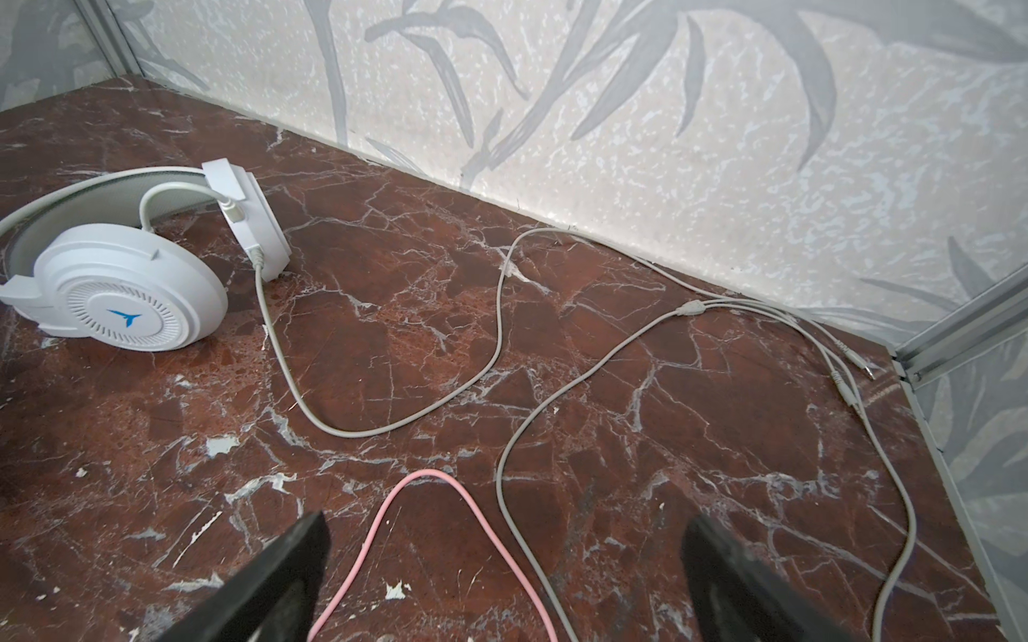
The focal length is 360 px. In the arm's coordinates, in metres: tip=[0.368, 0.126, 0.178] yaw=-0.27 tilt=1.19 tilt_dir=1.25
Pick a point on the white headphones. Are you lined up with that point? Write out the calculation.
White headphones: pixel (105, 282)
Going straight down, the gripper lands at: (463, 608)
Offset right in the picture ~ -0.239 m
Offset up in the picture ~ 0.149 m
Picture right, in the arm's axes = (cos(yaw), sin(yaw)) = (cos(-0.27), sin(-0.27)) = (0.964, -0.267)
Picture up, in the arm's axes = (-sin(yaw), cos(yaw)) = (0.267, 0.964)
Move = offset right * picture right + offset up * picture up = -0.239 * (0.964, -0.267) + 0.149 * (0.267, 0.964) = (-0.191, 0.207) m
Target = tip + move = (0.368, 0.126) + (-0.191, 0.207) = (0.177, 0.333) m
Length of the move = sqrt((-0.191)**2 + 0.207**2) = 0.282 m
Lined up (within 0.02 m)? 0.282 >= 0.02, so no
